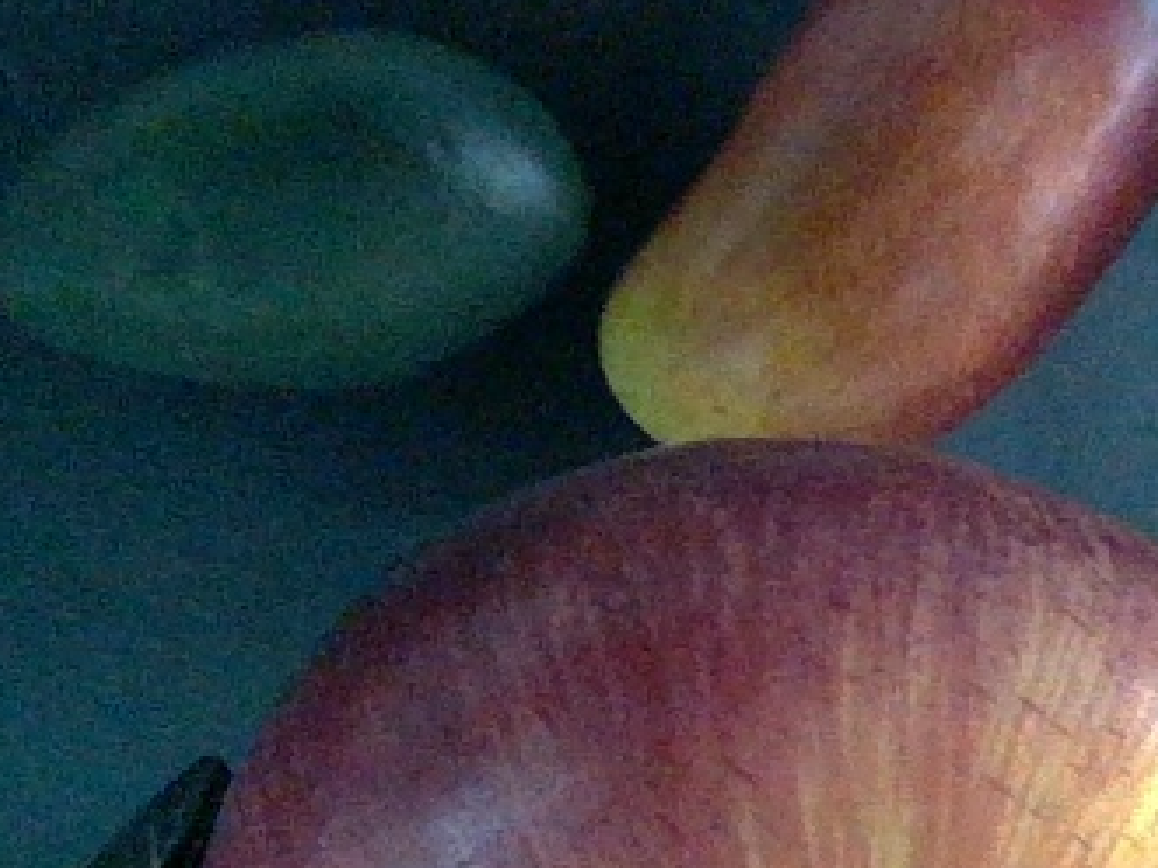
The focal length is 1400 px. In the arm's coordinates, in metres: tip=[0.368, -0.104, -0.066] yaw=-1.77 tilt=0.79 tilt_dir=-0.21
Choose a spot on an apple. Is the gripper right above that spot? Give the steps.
Apple: pixel (760, 663)
Going straight down, the gripper lands at: (764, 815)
Error right in the image ≈ -0.003 m
Error up in the image ≈ 0.005 m
Image right, in the arm's axes = (cos(yaw), sin(yaw)) = (cos(-1.77), sin(-1.77)) = (-0.198, -0.980)
Image up, in the arm's axes = (-sin(yaw), cos(yaw)) = (0.980, -0.198)
Move = error right · image right + error up · image up = -0.003 · (-0.198, -0.980) + 0.005 · (0.980, -0.198) = (0.005, 0.002) m
Goal = tip + move = (0.368, -0.104) + (0.005, 0.002) = (0.373, -0.102) m
Distance to move = √(0.005² + 0.002²) = 0.005 m
Lined up (within 0.02 m)? 0.005 < 0.02, so yes
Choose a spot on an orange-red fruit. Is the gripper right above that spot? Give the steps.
Orange-red fruit: pixel (935, 173)
Going straight down, the gripper lands at: (764, 815)
Error right in the image ≈ 0.034 m
Error up in the image ≈ 0.098 m
Image right, in the arm's axes = (cos(yaw), sin(yaw)) = (cos(-1.77), sin(-1.77)) = (-0.198, -0.980)
Image up, in the arm's axes = (-sin(yaw), cos(yaw)) = (0.980, -0.198)
Move = error right · image right + error up · image up = 0.034 · (-0.198, -0.980) + 0.098 · (0.980, -0.198) = (0.089, -0.053) m
Goal = tip + move = (0.368, -0.104) + (0.089, -0.053) = (0.457, -0.157) m
Distance to move = √(0.089² + (-0.053)²) = 0.104 m
Lined up (within 0.02 m)? 0.104 ≥ 0.02, so no
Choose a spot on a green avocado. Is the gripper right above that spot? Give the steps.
Green avocado: pixel (288, 211)
Going straight down, the gripper lands at: (764, 815)
Error right in the image ≈ -0.064 m
Error up in the image ≈ 0.094 m
Image right, in the arm's axes = (cos(yaw), sin(yaw)) = (cos(-1.77), sin(-1.77)) = (-0.198, -0.980)
Image up, in the arm's axes = (-sin(yaw), cos(yaw)) = (0.980, -0.198)
Move = error right · image right + error up · image up = -0.064 · (-0.198, -0.980) + 0.094 · (0.980, -0.198) = (0.105, 0.044) m
Goal = tip + move = (0.368, -0.104) + (0.105, 0.044) = (0.473, -0.060) m
Distance to move = √(0.105² + 0.044²) = 0.114 m
Lined up (within 0.02 m)? 0.114 ≥ 0.02, so no
